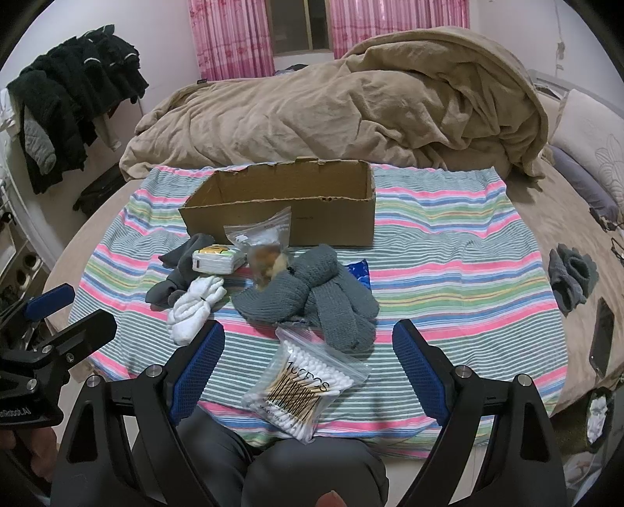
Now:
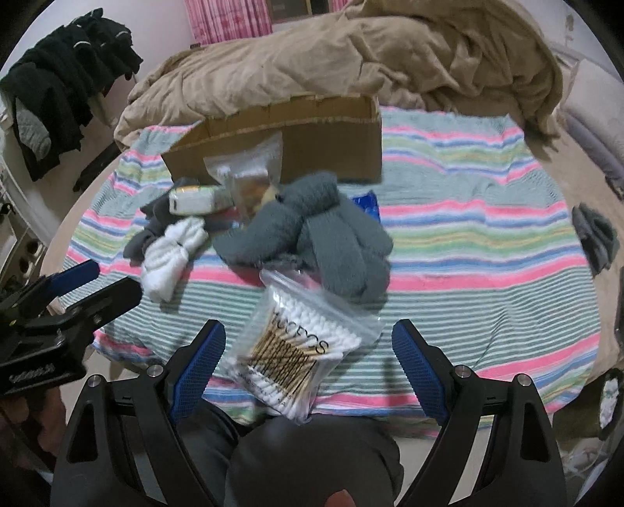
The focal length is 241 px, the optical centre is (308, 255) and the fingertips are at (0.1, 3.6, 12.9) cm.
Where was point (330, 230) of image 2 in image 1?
[331, 298]
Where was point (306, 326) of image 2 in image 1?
[312, 372]
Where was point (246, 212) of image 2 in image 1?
[260, 275]
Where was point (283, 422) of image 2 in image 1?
[291, 442]
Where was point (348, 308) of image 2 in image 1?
[344, 357]
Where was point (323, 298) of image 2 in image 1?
[324, 349]
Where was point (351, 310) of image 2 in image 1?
[346, 359]
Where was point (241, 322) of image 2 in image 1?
[260, 366]
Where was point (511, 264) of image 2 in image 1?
[482, 314]
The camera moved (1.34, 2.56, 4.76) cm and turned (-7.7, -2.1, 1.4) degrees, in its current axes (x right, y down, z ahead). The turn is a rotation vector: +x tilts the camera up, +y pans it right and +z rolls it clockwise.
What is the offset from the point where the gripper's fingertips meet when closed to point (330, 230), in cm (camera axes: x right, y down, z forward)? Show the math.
Same point in image 1: (331, 298)
Lens distortion: small
With the camera's turn undone = (331, 298) rotated by (7.7, 2.1, -1.4) degrees = (340, 265)
Disparity in y = 265 - 230 = 35 px
Pixels from centre = 265 - 255 = 10 px
Depth = (focal length * move down - pixels from centre * move ahead) / disparity = (241 * 2.56 - 10 * 4.76) / 35 = (616.96 - 47.6) / 35 = 569.36 / 35 = 16.3 cm
Right of the camera = (x - centre x) * depth / focal length = (330 - 308) * 16.3 / 241 = 1.5 cm
Down from the camera = (y - centre y) * depth / focal length = (230 - 255) * 16.3 / 241 = -1.7 cm
Offset = (right, down, depth) - fingertips = (1.5, -1.7, 16.3) - (0.1, 3.6, 12.9) = (1.4, -5.3, 3.4) cm
If I closed now, would that point be between the fingertips? no
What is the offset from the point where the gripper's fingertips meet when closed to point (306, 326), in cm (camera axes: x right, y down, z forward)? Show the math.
Same point in image 1: (312, 372)
Lens distortion: small
With the camera's turn undone = (312, 372) rotated by (7.7, 2.1, -1.4) degrees = (323, 334)
Disparity in x = 323 - 306 = 17 px
Pixels from centre = 323 - 308 = 15 px
Depth = (focal length * move right - pixels from centre * move ahead) / disparity = (241 * 1.34 - 15 * 4.76) / 17 = (322.94 - 71.4) / 17 = 251.54 / 17 = 14.8 cm
Right of the camera = (x - centre x) * depth / focal length = (306 - 308) * 14.8 / 241 = -0.1 cm
Down from the camera = (y - centre y) * depth / focal length = (326 - 255) * 14.8 / 241 = 4.4 cm
Offset = (right, down, depth) - fingertips = (-0.1, 4.4, 14.8) - (0.1, 3.6, 12.9) = (-0.2, 0.8, 1.9) cm
If I closed now, would that point be between the fingertips? no
